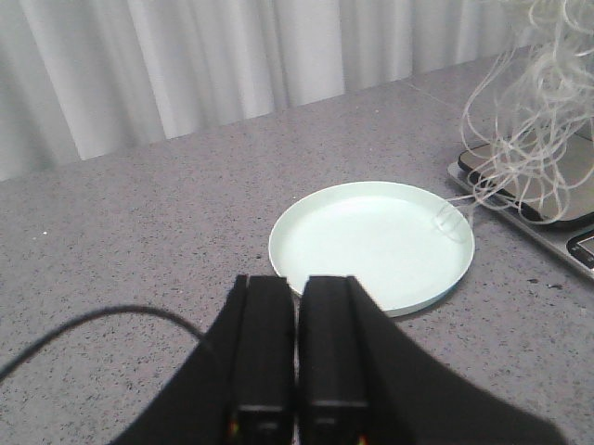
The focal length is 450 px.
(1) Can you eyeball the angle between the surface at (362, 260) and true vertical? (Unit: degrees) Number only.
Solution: 89
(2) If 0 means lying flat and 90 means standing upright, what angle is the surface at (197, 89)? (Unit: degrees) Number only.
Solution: 90
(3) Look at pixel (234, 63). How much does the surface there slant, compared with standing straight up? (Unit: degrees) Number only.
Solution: 1
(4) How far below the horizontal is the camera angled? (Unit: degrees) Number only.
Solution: 36
